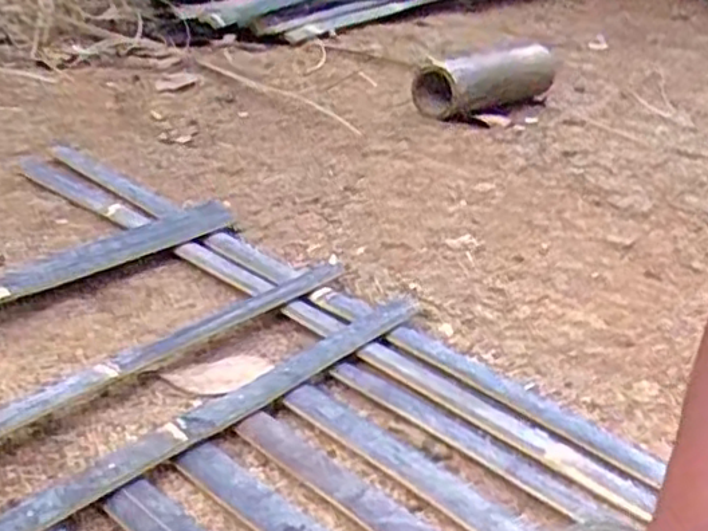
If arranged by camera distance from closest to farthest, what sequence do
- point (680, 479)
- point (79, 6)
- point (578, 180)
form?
point (680, 479)
point (578, 180)
point (79, 6)

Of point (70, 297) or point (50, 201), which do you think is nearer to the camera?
point (70, 297)

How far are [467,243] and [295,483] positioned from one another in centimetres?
46.7

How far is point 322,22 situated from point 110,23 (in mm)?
449

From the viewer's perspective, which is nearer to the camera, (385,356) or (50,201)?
(385,356)

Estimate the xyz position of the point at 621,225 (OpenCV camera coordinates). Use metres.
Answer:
(0.354, -0.052, 1.099)

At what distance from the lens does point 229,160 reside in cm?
112.0

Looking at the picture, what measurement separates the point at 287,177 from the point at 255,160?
0.07 meters

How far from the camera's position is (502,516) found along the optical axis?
1.947 ft

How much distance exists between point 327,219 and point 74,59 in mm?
666

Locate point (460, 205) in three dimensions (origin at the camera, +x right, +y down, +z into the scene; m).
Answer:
(0.141, -0.079, 1.084)

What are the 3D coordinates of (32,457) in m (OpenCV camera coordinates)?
(-0.236, 0.142, 0.587)

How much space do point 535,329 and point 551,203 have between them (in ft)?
1.12

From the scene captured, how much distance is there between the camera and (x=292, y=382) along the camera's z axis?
68.1 cm

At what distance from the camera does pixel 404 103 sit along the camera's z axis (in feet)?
4.55

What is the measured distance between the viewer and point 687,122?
59.88 inches

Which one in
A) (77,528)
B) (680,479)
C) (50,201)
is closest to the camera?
(680,479)

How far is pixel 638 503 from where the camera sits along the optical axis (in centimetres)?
62.9

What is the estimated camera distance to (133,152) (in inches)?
42.96

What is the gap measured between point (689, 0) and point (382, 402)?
2.11m

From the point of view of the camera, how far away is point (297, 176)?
3.560ft

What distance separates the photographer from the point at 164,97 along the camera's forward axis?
128.9cm

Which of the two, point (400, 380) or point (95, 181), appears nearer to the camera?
point (400, 380)
